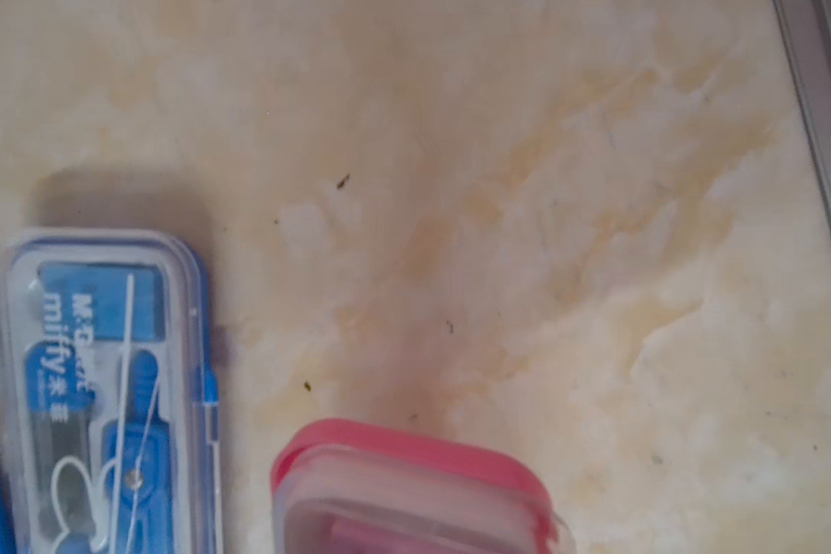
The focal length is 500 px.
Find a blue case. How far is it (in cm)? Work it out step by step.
Position in the image: (101, 295)
Edge pixels: (15, 510), (217, 492)
Size in the image = sqrt((217 - 15)^2 + (510 - 492)^2) = 203 px
Real size: about 5.5 cm
Distance from the camera = focal length * real size / size in the image = 500 * 5.5 / 203 = 13.5 cm
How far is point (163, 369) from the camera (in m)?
0.129
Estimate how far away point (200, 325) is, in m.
0.131
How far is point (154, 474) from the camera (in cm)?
13.2
